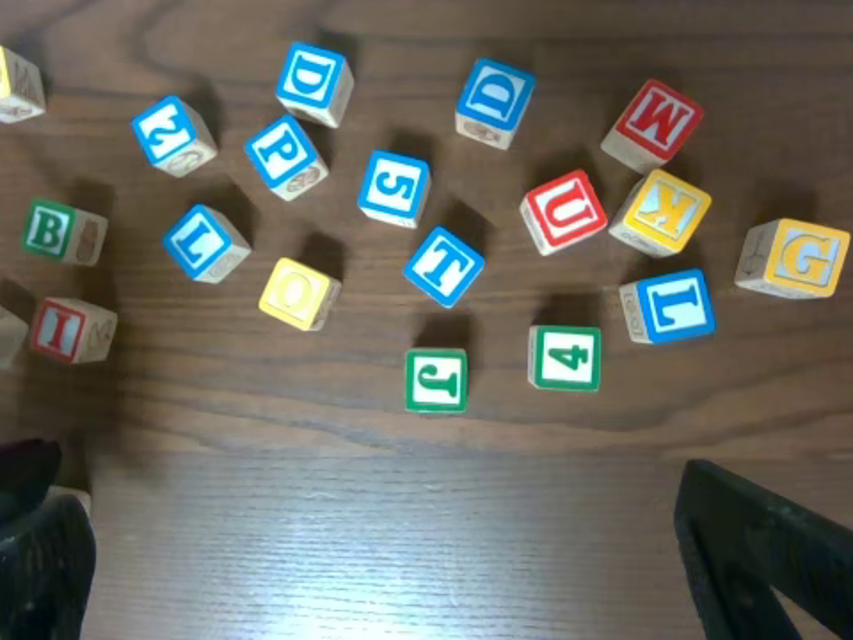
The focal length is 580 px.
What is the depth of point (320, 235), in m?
0.327
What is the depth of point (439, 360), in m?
0.286
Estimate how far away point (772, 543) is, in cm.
7.2
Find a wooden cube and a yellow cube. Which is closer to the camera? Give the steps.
Wooden cube: at (0, 77), depth ~ 32.6 cm
Yellow cube: at (663, 210), depth ~ 27.0 cm
Depths: 27.0 < 32.6
Closer: yellow cube
